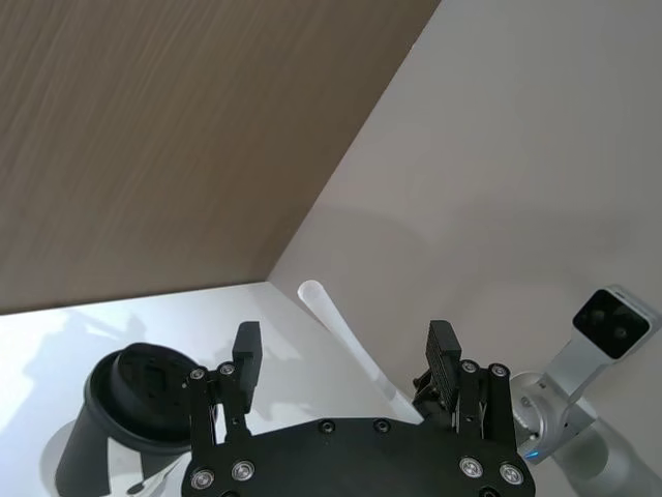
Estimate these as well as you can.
**Give me the difference in range between the spot at [68, 112] and the spot at [485, 469], the first being farther. Give it in centimeters.**
21.0 centimeters

**Roughly how far is the spot at [121, 295] from the spot at [449, 438] in the actual scene? Give it in centimeters.**
49.5 centimeters

**Compare the depth of the spot at [121, 295] and the spot at [222, 470]. Which is farther?**
the spot at [121, 295]

**Along the viewing direction, how far away is the spot at [471, 408]? Give it in centimeters.**
14.2 centimeters

